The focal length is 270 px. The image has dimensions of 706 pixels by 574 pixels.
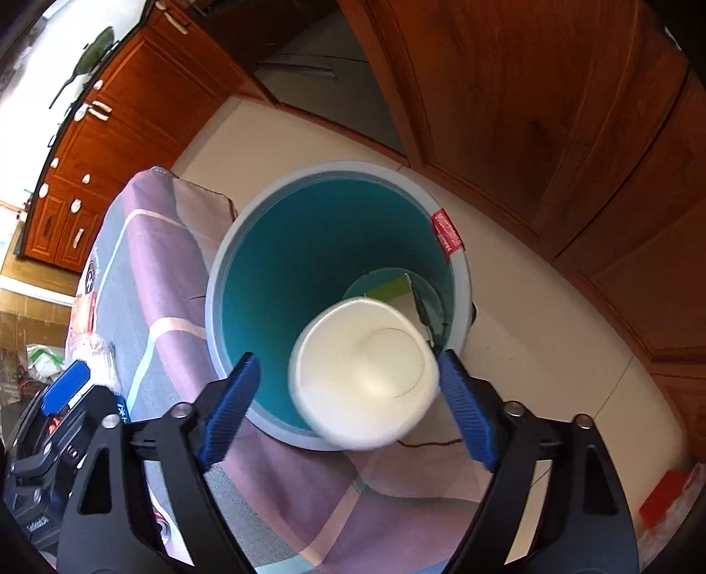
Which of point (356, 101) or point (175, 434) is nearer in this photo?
point (175, 434)

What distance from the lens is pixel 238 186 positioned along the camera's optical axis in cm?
89.2

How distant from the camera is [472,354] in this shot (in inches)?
20.59

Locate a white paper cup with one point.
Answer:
(364,375)

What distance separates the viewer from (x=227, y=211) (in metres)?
0.53

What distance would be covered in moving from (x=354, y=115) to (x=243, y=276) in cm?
46.6

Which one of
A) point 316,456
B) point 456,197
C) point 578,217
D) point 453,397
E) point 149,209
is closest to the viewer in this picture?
point 453,397

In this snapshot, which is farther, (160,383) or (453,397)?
(160,383)

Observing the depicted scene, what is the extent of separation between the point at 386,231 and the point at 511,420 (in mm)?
247

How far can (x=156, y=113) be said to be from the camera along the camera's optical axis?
808 mm

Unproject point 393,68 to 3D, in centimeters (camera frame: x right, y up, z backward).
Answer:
(6.1, 29.3, -27.9)

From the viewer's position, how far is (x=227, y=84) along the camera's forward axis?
0.87 m

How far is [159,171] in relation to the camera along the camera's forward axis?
1.325 feet

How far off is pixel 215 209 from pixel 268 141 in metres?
0.54

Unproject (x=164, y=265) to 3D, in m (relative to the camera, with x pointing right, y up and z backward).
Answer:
(-0.196, 0.020, -0.241)

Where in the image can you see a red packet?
[662, 499]

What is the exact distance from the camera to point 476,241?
22.20 inches

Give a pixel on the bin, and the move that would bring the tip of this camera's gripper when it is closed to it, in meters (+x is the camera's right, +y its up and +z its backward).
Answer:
[215,273], offset (-0.130, 0.047, -0.112)

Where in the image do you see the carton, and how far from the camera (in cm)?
[387,289], 31.4 cm

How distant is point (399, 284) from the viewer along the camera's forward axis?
1.016 ft

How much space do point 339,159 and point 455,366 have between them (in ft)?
2.48
